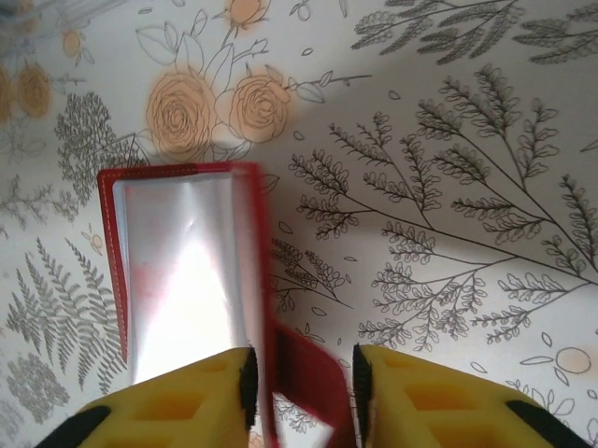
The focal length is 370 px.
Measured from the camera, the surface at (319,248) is 14.4 cm away.
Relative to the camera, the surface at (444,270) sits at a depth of 12.6 cm.
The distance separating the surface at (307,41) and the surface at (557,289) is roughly 11.7 cm.
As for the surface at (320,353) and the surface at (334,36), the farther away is the surface at (320,353).
